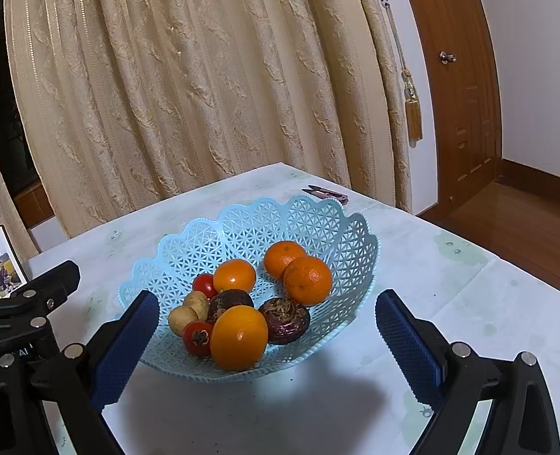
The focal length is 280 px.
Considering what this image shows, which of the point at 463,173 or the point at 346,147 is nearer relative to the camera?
the point at 346,147

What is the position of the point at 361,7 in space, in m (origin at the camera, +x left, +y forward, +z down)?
(-0.288, 0.674, -0.735)

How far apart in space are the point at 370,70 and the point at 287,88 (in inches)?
11.84

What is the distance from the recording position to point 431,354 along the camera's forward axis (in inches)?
2.64

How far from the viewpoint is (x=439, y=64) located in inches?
42.84

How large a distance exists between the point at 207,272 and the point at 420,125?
1.213 metres

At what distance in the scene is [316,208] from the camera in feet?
0.878

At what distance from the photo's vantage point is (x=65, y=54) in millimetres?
411

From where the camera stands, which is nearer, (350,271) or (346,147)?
(350,271)

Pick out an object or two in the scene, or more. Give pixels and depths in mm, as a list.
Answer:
- light blue lattice basket (313,224): 271 mm
- curtain (179,81): 636 mm
- table (469,282): 189 mm

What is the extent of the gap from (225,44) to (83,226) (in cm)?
69.0

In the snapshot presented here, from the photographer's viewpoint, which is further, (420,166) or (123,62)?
(420,166)

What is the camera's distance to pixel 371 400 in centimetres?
13.6

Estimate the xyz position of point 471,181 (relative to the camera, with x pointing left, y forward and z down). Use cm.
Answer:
(-133.3, 154.3, -29.9)

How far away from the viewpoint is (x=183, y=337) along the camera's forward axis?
179mm

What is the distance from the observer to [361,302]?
0.141m

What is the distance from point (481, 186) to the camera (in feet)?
5.338

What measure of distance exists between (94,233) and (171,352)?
0.420 m
